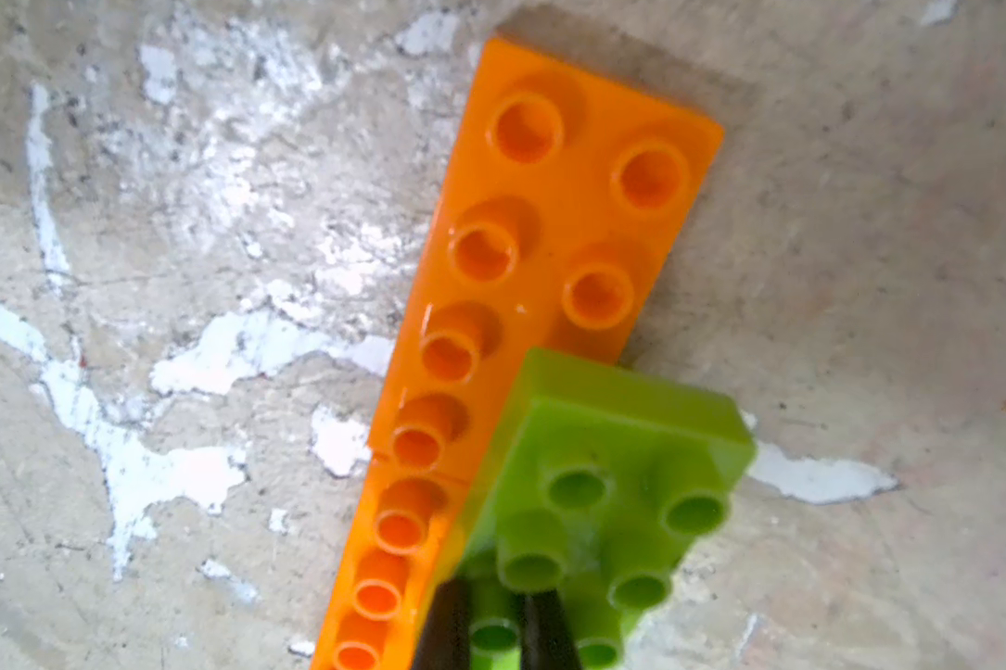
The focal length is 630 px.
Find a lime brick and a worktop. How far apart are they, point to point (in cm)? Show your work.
Lime brick: at (621, 466), depth ≈ 8.1 cm
Worktop: at (950, 332), depth ≈ 9.7 cm
Offset in the image plane ≈ 5.6 cm
Depth offset = 9.7 − 8.1 = 1.6 cm
Distance = √(offset in the image plane² + depth offset²) = √(5.6² + 1.6²) = 5.8 cm
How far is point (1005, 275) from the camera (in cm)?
9.2
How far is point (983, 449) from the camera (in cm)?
10.5
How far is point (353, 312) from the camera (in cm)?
10.3
